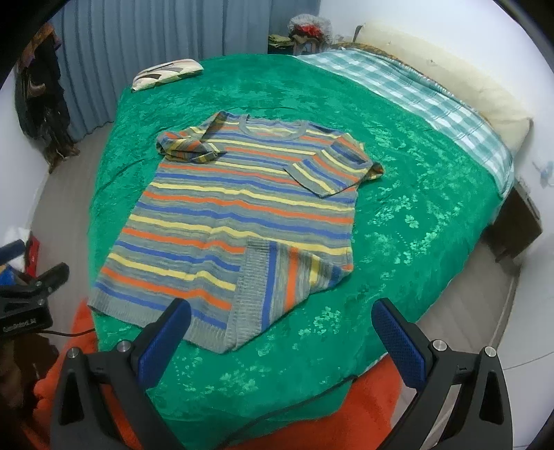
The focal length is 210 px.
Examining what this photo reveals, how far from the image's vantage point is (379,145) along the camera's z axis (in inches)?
18.71

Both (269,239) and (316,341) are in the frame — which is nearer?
(316,341)

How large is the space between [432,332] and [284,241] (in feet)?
2.715

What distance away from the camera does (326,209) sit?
12.52 inches

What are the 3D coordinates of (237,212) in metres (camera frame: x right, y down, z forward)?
(-0.063, -0.036, 0.310)

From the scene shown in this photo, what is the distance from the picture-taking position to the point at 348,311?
22.8cm

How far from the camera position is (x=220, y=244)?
0.274m

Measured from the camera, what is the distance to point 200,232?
28.7 cm

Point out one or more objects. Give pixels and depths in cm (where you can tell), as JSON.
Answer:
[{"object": "cream pillow", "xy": [450, 83]}, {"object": "checked sheet", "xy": [416, 90], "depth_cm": 90.1}, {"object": "hem", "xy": [250, 291], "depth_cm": 23.8}]

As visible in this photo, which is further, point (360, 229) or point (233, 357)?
point (360, 229)

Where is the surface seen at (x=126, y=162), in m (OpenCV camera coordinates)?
(-0.352, -0.172, 0.375)

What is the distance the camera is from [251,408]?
0.521 feet

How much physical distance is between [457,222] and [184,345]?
1.713 ft

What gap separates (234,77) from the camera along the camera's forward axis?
2.457ft

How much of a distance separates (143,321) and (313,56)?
2012mm

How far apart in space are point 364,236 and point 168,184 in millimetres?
339

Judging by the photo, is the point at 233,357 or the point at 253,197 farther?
the point at 253,197

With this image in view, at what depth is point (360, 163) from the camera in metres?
0.380
